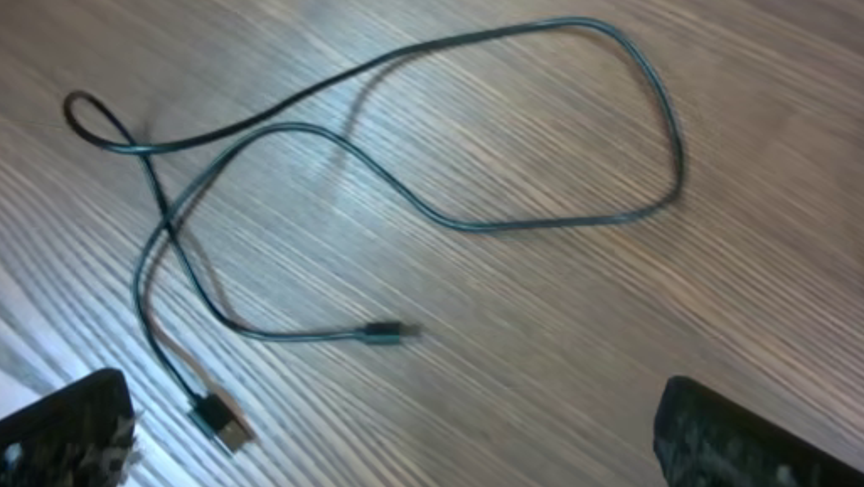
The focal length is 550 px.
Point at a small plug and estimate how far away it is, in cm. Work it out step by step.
Pixel: (214, 417)
Endpoints: (195, 399), (241, 445)
Size in pixels = √((241 − 195)² + (445 − 399)²) = 65 px
Real size ≈ 3.1 cm
Distance from the camera = focal length × real size / size in pixels = 550 × 3.1 / 65 = 26.2 cm
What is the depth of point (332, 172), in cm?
25.9
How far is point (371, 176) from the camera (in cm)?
25.6
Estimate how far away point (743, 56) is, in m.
0.24
